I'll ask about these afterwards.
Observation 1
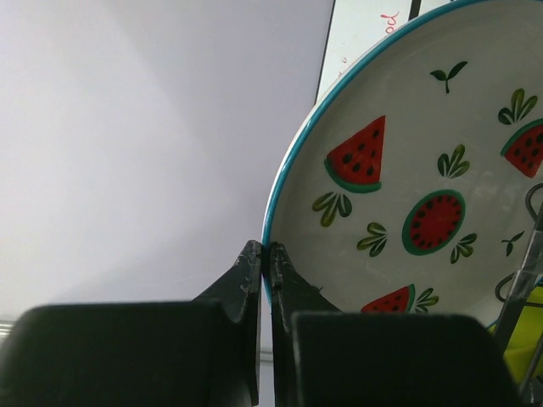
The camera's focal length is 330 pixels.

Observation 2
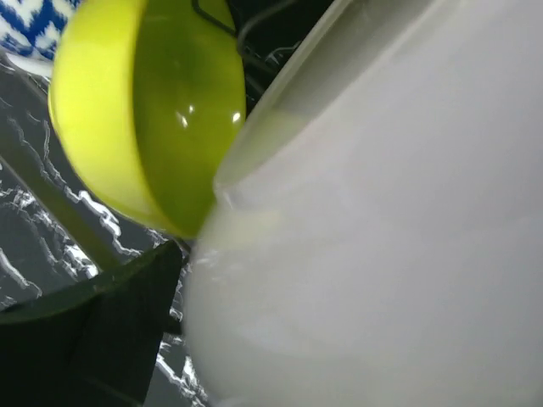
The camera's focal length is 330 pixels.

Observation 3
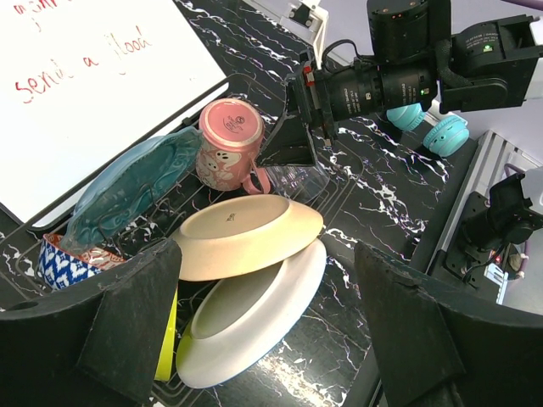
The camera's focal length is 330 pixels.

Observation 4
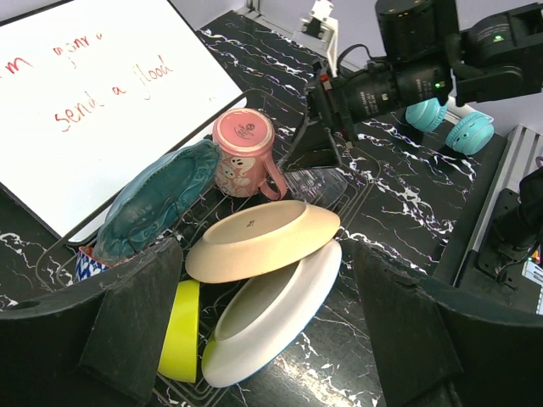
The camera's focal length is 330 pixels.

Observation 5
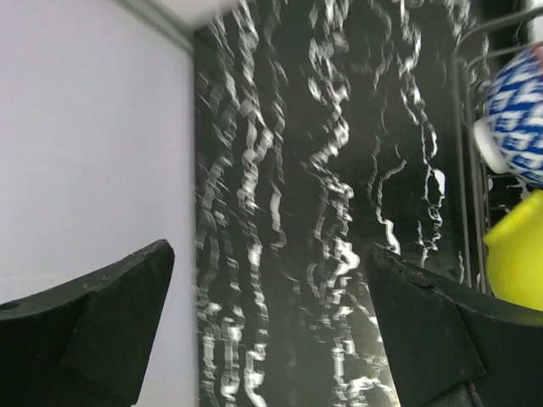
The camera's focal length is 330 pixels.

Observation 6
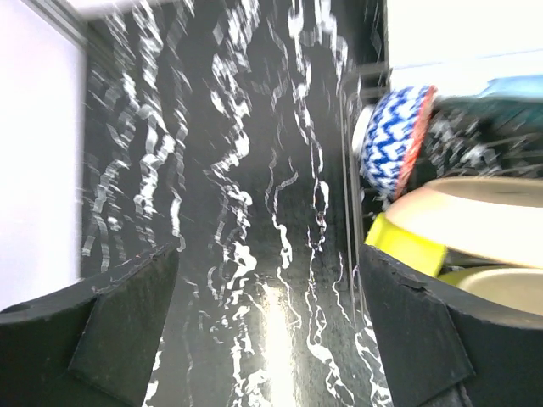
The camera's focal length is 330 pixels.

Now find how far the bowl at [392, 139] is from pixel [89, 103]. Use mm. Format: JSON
{"answer_mm": 446}
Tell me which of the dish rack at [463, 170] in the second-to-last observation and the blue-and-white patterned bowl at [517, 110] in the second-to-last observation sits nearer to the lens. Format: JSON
{"answer": "blue-and-white patterned bowl"}
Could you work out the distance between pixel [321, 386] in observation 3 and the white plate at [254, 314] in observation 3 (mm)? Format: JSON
{"answer_mm": 223}
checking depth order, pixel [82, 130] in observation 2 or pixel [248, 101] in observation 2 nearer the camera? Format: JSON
{"answer": "pixel [82, 130] in observation 2"}
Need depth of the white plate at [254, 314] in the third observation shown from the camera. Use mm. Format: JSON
{"answer_mm": 292}
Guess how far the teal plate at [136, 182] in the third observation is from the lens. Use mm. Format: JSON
{"answer_mm": 400}
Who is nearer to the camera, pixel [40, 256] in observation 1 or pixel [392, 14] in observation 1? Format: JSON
{"answer": "pixel [392, 14] in observation 1"}
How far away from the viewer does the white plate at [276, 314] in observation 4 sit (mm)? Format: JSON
{"answer_mm": 295}
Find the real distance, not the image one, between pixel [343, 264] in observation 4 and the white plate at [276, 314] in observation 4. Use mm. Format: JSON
{"answer_mm": 251}
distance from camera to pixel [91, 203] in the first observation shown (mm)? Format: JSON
{"answer_mm": 733}
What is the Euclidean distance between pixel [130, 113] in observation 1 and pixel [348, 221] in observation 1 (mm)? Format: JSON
{"answer_mm": 650}
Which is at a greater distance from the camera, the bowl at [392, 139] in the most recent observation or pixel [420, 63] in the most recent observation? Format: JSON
{"answer": "pixel [420, 63] in the most recent observation"}
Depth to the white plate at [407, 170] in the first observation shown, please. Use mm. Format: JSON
{"answer_mm": 147}
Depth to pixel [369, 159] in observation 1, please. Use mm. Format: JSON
{"answer_mm": 140}
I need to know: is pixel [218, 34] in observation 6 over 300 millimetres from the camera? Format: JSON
{"answer": true}
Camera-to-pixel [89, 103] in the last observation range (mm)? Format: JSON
{"answer_mm": 495}
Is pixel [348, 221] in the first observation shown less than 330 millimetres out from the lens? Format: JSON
{"answer": true}
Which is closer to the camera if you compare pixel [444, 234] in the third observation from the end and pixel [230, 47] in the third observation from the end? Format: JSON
{"answer": "pixel [444, 234] in the third observation from the end"}
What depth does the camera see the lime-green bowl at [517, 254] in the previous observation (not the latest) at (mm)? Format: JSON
{"answer_mm": 220}
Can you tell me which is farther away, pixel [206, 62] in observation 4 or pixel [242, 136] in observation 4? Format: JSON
{"answer": "pixel [206, 62] in observation 4"}
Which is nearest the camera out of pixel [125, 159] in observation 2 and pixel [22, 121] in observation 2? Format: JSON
{"answer": "pixel [125, 159] in observation 2"}
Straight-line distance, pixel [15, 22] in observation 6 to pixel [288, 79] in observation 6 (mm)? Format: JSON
{"answer_mm": 363}
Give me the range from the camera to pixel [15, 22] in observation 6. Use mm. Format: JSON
{"answer_mm": 427}
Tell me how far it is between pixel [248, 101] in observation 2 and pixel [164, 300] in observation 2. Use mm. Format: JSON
{"answer_mm": 138}
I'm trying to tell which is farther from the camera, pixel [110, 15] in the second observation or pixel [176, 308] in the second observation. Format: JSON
{"answer": "pixel [176, 308] in the second observation"}
